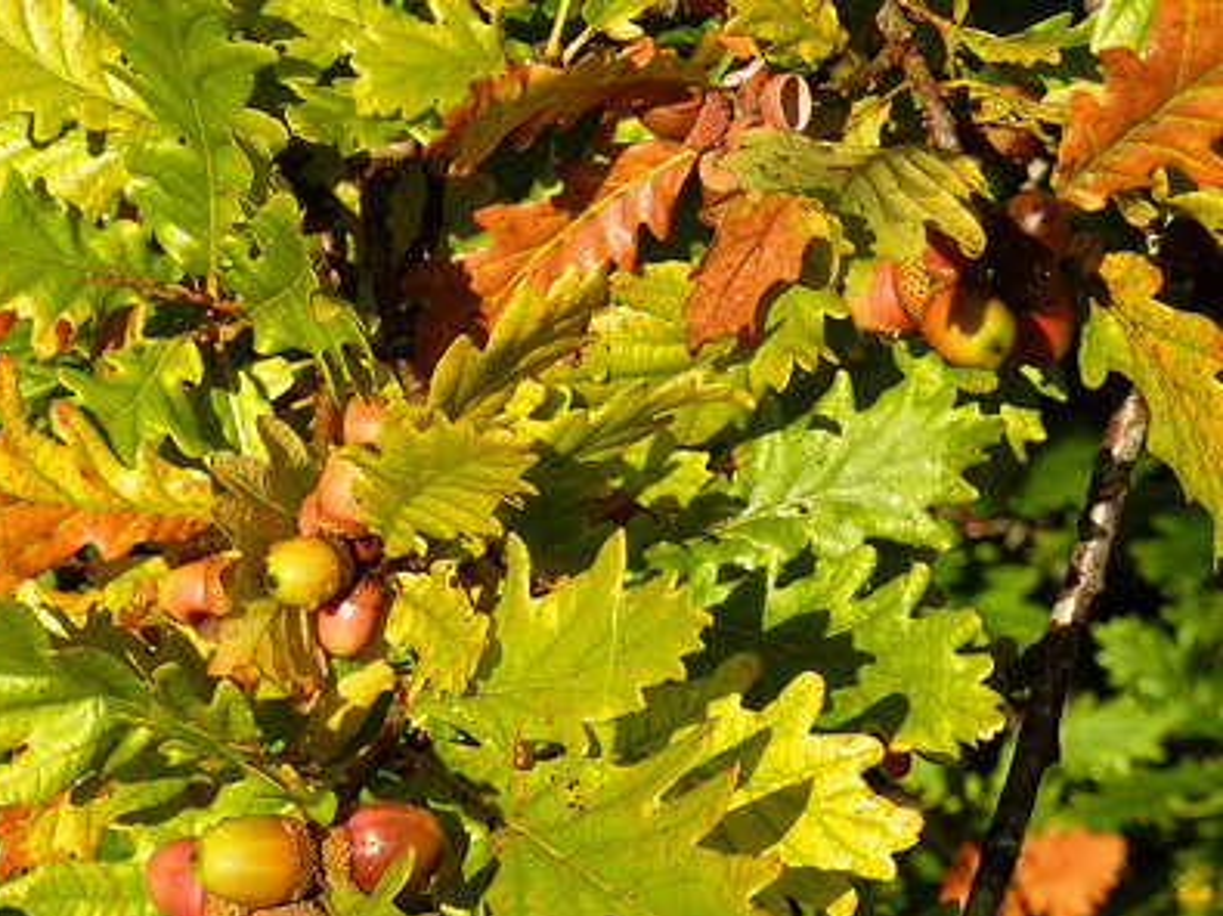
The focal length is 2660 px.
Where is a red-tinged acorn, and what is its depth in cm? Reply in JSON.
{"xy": [255, 861], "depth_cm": 42.9}
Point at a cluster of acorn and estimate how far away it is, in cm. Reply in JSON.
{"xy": [286, 892], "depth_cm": 43.4}
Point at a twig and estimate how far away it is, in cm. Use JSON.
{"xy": [1054, 673], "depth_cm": 56.2}
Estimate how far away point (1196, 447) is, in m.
0.47
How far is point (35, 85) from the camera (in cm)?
47.1
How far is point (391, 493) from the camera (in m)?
0.43
